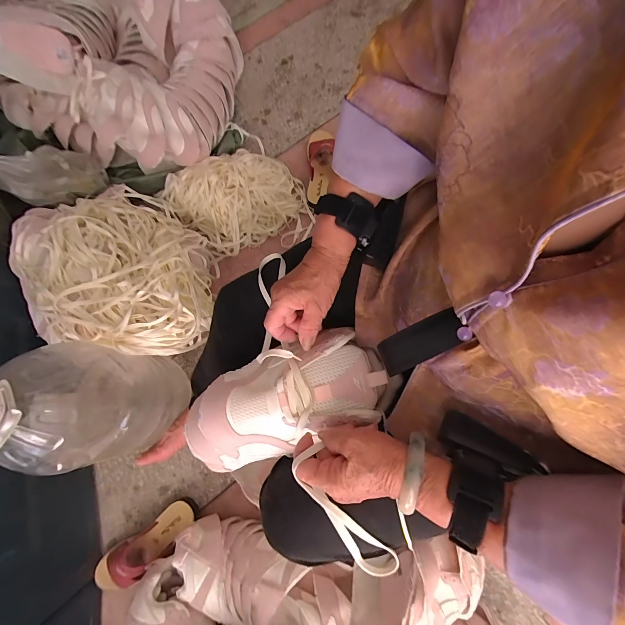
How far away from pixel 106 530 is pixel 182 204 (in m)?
0.770

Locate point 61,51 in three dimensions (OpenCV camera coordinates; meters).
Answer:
(-0.591, -0.615, 0.741)

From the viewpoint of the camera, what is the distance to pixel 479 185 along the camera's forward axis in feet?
0.674

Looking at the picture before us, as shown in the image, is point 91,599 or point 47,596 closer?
point 47,596

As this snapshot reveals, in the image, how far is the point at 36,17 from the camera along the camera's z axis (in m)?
0.694

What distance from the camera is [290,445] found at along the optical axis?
360mm

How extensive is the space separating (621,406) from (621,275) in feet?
0.226

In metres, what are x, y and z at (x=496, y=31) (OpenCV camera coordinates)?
(0.096, -0.147, 0.164)

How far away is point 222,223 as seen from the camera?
2.584 feet

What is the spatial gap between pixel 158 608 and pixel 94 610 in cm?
20.1

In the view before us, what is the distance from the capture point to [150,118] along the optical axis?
721 mm

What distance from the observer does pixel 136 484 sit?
0.711 meters

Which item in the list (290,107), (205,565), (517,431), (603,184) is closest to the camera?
(603,184)

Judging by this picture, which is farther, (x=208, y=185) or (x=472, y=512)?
(x=208, y=185)

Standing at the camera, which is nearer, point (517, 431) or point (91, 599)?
point (517, 431)

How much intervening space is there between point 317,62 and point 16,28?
75.2 cm

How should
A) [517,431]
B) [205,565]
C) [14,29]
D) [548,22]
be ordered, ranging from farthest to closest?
[14,29]
[205,565]
[517,431]
[548,22]

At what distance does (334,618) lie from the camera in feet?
1.677

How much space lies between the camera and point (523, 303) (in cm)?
17.8

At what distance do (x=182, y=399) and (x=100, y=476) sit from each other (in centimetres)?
24.6

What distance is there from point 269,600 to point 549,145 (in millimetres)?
691

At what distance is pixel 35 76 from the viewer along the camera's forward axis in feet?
2.383

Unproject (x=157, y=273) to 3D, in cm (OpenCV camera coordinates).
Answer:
(-30.3, -7.6, 61.6)
